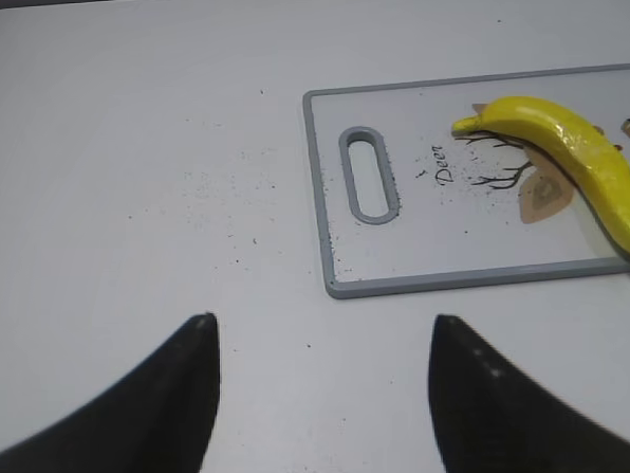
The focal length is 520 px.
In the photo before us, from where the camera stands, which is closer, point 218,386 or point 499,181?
point 218,386

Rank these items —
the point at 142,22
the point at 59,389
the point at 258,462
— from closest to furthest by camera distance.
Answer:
the point at 258,462 < the point at 59,389 < the point at 142,22

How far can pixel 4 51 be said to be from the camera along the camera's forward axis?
569mm

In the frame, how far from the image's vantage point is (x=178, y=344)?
0.10 metres

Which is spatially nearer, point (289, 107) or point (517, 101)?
point (517, 101)

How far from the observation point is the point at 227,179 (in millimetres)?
451

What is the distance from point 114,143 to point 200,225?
0.438 ft

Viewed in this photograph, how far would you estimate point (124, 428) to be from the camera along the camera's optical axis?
0.245 feet

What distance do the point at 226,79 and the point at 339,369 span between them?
32.6cm

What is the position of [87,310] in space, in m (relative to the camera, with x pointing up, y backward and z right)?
(-0.053, -0.380, -0.164)

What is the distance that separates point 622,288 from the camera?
0.38 m

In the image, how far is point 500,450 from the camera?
82 mm

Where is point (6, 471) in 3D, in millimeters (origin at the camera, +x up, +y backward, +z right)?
(-28, -63, -37)

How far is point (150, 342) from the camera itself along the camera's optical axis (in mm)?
364

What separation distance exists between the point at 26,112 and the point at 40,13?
0.602 feet

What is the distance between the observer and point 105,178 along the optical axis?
0.46 meters

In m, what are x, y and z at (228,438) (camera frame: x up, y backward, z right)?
(-0.124, -0.326, -0.053)

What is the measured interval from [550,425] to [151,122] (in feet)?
1.58

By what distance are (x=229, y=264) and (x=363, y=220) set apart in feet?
0.36

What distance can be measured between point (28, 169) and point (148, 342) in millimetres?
216

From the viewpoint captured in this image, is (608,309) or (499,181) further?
(499,181)

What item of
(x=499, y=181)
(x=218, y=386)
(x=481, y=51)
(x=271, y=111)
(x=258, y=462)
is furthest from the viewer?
(x=481, y=51)

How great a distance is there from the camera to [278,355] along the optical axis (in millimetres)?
357
